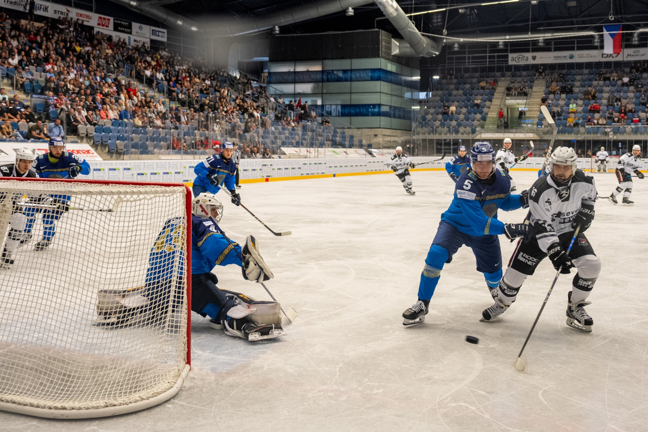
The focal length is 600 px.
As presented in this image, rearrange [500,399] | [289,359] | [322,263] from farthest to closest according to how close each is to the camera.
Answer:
1. [322,263]
2. [289,359]
3. [500,399]

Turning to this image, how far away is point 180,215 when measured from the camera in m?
3.40

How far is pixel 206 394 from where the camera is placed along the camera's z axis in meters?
2.97

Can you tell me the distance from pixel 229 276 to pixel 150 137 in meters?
10.2

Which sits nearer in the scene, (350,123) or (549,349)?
(549,349)

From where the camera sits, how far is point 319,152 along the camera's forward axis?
2322 cm

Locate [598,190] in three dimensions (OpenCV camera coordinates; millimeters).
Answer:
(7358, -675, 16172)

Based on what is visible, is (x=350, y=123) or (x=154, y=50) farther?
(x=350, y=123)

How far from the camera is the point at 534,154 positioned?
2762cm

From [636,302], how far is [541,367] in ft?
6.18

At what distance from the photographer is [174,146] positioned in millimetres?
15664

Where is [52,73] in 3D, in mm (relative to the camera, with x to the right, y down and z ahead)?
(-7417, -3909, 16484)

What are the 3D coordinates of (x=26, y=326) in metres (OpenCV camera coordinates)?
(-1.81, 0.67, 3.67)

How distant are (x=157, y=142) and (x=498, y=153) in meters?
8.35

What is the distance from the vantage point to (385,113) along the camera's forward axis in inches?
1304

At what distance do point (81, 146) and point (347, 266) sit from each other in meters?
9.90

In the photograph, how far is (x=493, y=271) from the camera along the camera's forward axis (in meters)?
4.48

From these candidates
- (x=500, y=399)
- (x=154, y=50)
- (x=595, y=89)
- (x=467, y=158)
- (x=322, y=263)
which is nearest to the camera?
(x=500, y=399)

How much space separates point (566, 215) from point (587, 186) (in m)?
0.24

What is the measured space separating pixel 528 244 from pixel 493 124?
92.2ft

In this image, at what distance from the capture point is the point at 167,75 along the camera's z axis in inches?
896

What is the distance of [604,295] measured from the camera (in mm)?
4988

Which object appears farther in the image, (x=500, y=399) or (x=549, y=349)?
(x=549, y=349)
